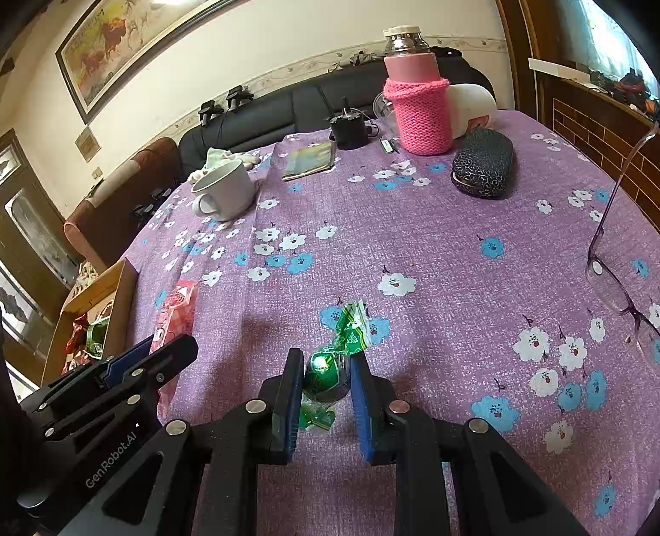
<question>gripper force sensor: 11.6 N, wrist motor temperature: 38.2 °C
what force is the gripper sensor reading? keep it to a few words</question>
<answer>11.6 N</answer>
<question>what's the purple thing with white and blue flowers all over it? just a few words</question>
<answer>a floral tablecloth</answer>
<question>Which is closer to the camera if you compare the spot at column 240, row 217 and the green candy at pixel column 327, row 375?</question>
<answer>That's the green candy at pixel column 327, row 375.</answer>
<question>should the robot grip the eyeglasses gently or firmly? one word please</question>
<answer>gently</answer>
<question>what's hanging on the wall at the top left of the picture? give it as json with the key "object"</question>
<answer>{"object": "framed picture"}</answer>
